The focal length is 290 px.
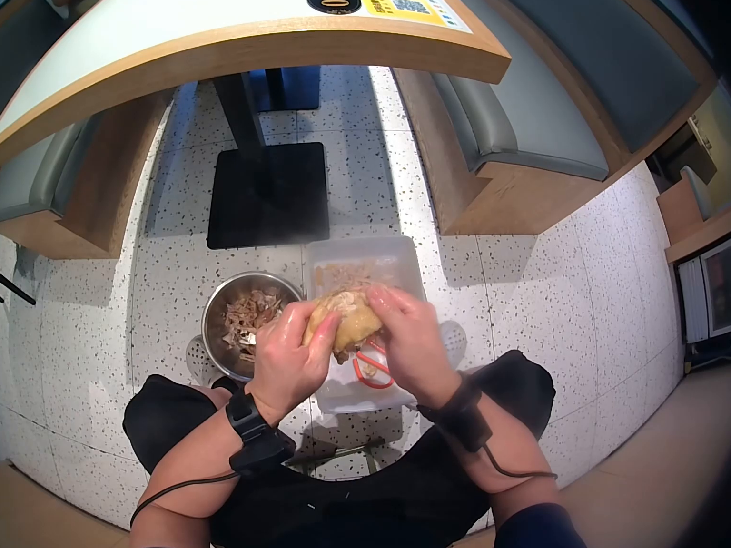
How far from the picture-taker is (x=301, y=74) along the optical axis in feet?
3.437

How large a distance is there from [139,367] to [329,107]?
1.168 meters

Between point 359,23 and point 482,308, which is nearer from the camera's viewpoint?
point 359,23

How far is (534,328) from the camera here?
0.900 m

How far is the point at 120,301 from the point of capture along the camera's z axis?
0.726 meters

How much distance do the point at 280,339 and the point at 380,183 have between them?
0.797 metres

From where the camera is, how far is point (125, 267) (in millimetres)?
757

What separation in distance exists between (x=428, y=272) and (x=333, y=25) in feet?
2.596

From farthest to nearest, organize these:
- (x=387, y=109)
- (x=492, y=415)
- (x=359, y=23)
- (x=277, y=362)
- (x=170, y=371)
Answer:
(x=387, y=109) > (x=170, y=371) > (x=492, y=415) > (x=277, y=362) > (x=359, y=23)

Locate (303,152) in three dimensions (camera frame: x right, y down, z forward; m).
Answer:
(-0.208, -0.423, 0.942)

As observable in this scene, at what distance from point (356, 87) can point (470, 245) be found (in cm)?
79.5

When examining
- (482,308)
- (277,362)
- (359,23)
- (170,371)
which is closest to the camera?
(359,23)

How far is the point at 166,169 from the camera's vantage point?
0.860 meters

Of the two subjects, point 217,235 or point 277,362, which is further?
point 217,235

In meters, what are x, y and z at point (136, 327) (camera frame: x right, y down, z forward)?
(-0.723, 0.181, 0.716)

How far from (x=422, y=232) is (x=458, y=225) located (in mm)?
122

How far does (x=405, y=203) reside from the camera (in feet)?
3.108

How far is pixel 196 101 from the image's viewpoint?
956mm

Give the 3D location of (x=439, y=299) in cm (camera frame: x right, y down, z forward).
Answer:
(22.9, 7.9, 88.6)

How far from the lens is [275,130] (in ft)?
3.135

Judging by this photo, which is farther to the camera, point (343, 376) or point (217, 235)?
point (217, 235)

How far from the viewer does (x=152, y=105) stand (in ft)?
2.645

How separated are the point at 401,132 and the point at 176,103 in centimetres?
99.5
